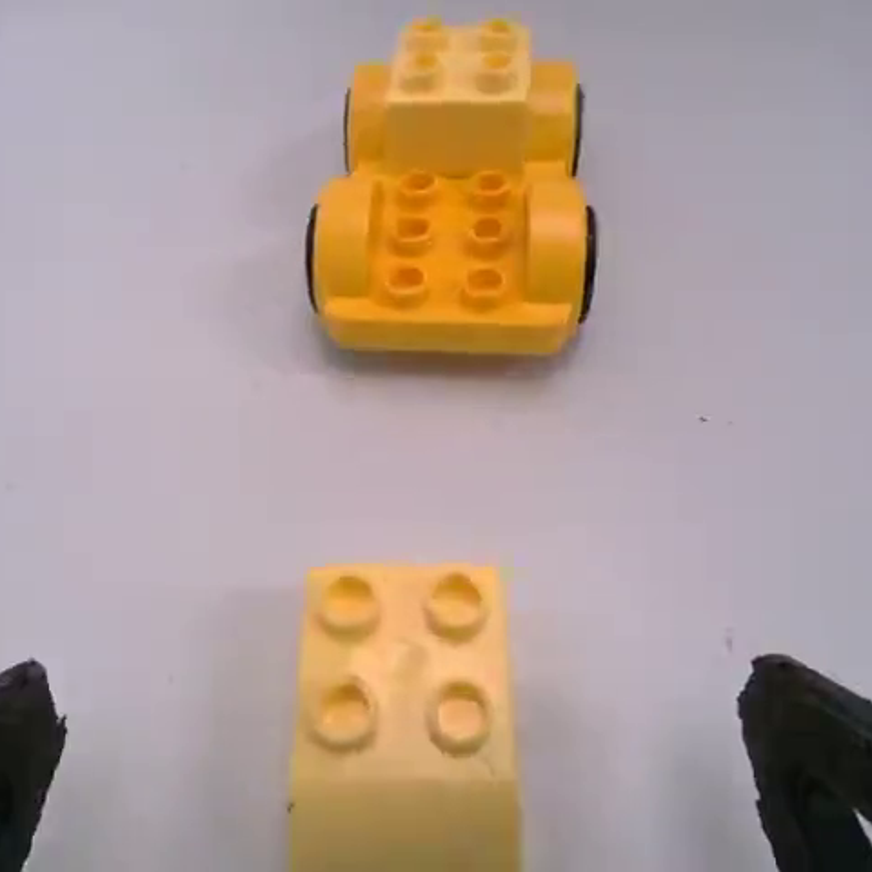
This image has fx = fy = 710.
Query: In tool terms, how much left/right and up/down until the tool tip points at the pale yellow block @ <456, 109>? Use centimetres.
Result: right 1.2; up 7.0
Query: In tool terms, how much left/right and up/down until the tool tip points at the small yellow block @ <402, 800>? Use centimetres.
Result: left 0.0; down 1.1
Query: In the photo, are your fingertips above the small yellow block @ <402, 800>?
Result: yes
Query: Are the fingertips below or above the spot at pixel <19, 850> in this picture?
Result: above
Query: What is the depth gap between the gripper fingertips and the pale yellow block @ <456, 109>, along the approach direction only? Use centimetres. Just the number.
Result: 10.4
